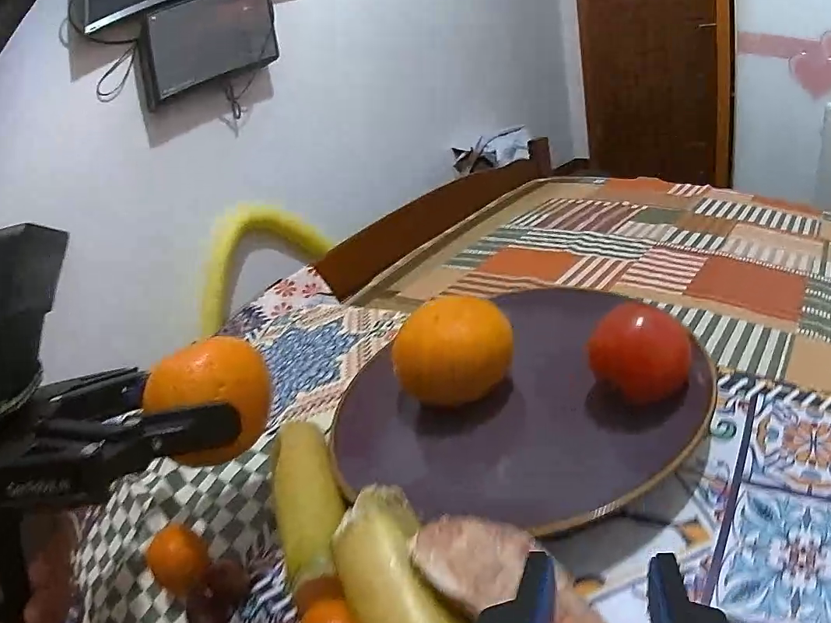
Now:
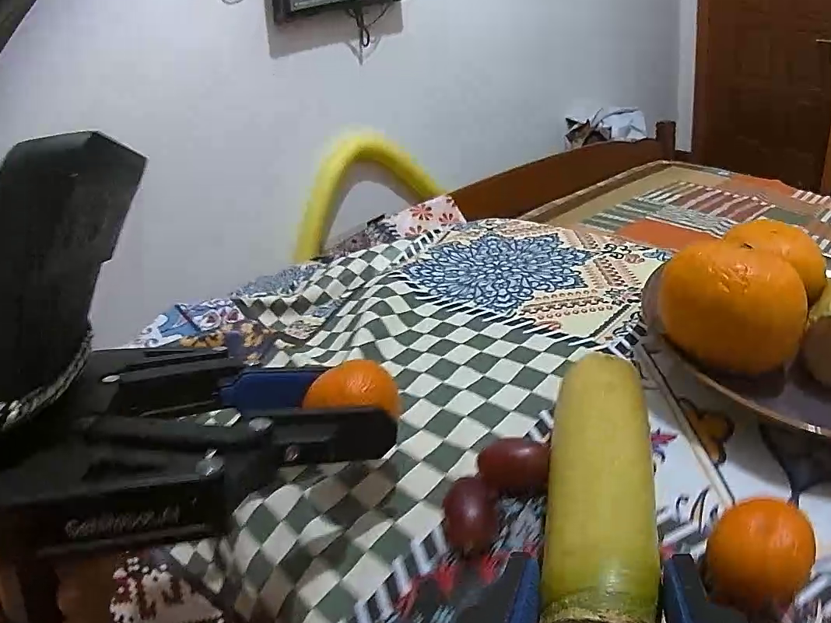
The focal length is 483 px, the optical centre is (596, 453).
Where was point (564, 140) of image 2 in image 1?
[453, 171]
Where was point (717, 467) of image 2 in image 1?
hidden
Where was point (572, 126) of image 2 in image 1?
[459, 155]
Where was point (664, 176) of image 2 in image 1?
[535, 197]
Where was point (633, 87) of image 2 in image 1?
[520, 104]
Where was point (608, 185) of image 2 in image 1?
[478, 217]
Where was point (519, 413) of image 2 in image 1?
[250, 527]
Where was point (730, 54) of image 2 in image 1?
[615, 55]
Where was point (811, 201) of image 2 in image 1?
[687, 194]
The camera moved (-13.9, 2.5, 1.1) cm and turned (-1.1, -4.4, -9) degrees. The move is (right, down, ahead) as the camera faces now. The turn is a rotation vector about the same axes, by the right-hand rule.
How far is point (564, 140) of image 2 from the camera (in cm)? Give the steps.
Match in image 1: (453, 171)
Lens distortion: too large to triangulate
Depth: about 170.3 cm
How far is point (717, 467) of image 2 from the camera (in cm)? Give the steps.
Match in image 1: hidden, so can't triangulate
Depth: about 18.7 cm
